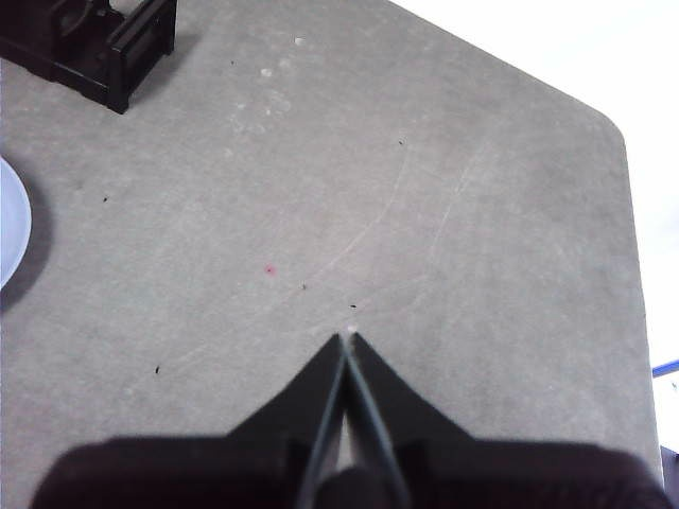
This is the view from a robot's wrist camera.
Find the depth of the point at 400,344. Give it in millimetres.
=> 469 mm
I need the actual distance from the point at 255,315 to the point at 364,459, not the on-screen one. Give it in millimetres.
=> 341 mm
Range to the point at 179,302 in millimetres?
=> 408 mm
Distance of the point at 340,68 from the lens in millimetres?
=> 625 mm
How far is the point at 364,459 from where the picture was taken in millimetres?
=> 98 mm
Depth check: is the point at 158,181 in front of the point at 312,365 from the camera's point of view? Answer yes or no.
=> No
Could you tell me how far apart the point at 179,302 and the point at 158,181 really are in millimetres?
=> 124 mm
